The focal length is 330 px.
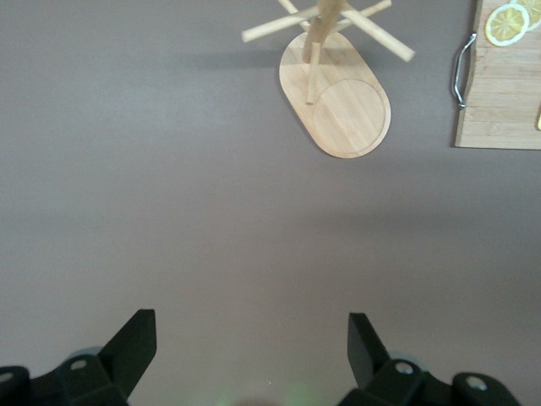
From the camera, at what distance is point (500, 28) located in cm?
49.8

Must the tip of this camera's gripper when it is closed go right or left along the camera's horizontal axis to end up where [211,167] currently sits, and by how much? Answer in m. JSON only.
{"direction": "left", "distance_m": 0.097}

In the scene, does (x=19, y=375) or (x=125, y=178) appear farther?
(x=125, y=178)

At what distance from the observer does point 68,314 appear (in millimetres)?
649

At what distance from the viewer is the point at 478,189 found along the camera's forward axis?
1.891ft

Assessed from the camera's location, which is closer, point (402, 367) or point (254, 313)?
point (402, 367)

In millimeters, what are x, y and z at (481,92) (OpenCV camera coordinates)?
(336, -184, 524)

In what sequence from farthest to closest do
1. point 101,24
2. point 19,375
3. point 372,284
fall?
point 372,284
point 101,24
point 19,375

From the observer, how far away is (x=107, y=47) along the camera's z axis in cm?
53.2

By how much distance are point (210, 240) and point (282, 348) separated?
0.877ft

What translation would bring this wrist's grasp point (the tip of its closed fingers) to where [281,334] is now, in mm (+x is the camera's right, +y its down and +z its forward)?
(26, 193, 487)

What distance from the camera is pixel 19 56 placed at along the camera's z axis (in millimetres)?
537

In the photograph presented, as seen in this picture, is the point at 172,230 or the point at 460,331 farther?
the point at 460,331

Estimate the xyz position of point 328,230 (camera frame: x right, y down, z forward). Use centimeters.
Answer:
(10.1, 4.4, 59.9)

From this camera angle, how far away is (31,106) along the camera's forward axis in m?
0.555

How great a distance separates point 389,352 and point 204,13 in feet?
2.316

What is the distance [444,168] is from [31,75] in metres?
0.719

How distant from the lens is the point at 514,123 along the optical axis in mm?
534

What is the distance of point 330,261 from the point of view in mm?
614

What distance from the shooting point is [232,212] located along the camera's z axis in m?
0.594

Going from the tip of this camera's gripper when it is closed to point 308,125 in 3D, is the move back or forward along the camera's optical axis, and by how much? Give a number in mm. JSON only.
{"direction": "forward", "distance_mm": 383}

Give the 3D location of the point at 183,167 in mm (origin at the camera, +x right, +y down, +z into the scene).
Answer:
(-158, -69, 576)

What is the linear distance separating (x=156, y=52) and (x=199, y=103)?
0.105m

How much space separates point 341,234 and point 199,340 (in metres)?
0.354

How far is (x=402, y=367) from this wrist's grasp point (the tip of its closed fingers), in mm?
80

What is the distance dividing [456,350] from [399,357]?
0.377ft

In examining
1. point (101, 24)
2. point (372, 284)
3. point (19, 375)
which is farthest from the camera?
point (372, 284)
